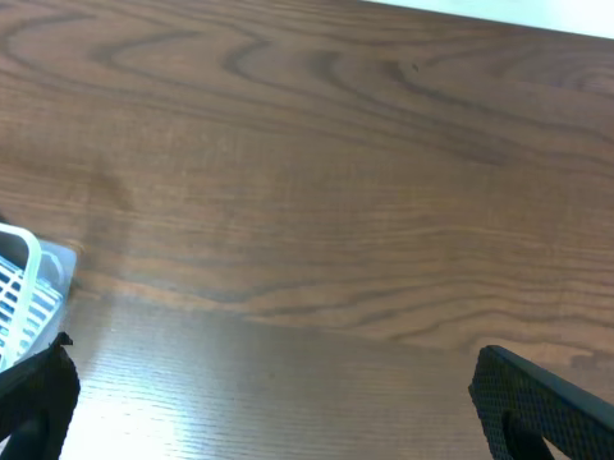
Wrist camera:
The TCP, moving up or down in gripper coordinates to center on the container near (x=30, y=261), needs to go 0.081 metres down.
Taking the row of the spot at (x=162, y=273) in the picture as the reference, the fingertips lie below it.
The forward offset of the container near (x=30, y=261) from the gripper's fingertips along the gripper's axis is 0.201 metres.
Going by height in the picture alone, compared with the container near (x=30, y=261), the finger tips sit lower.
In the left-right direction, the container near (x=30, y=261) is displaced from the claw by 0.184 metres left.
